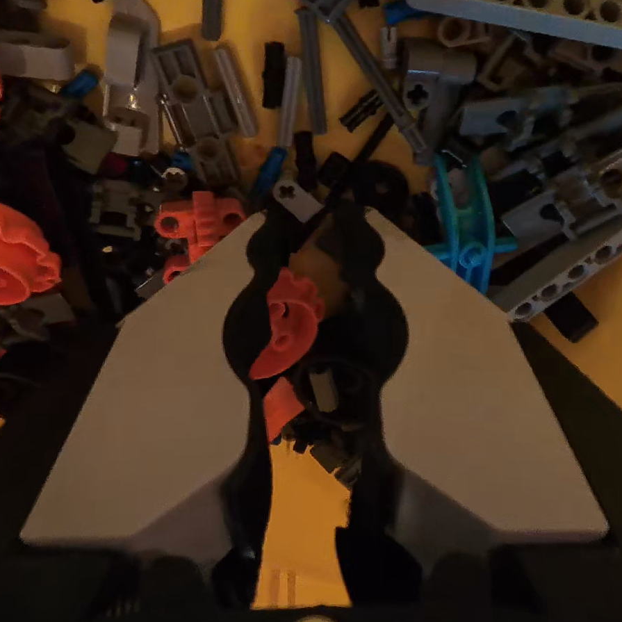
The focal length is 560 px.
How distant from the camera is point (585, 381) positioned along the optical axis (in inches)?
3.30

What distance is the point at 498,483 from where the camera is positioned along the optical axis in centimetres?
7.1

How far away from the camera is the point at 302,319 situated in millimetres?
171

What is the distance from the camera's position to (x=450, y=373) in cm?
8.6

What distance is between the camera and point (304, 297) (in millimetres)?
162

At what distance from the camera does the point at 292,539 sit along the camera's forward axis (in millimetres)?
197

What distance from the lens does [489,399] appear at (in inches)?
3.20

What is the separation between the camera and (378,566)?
0.619 feet
